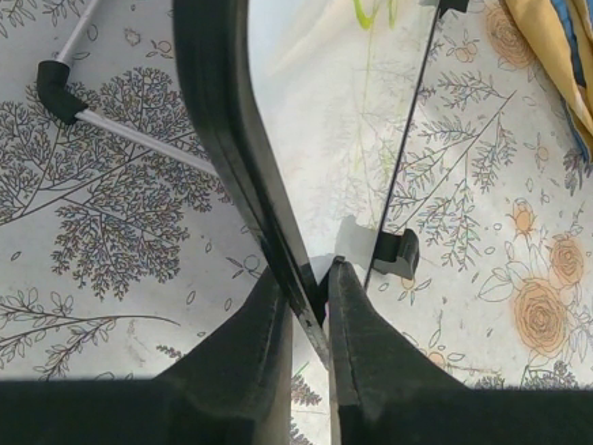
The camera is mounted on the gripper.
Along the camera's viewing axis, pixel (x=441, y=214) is 11.7 in out.
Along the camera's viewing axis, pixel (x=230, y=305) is 9.4 in out.
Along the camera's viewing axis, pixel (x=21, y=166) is 8.5 in out.
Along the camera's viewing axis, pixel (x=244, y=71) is 2.7 in out.
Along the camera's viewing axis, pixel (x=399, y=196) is 11.3 in out.
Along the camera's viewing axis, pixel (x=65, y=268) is 8.5 in out.
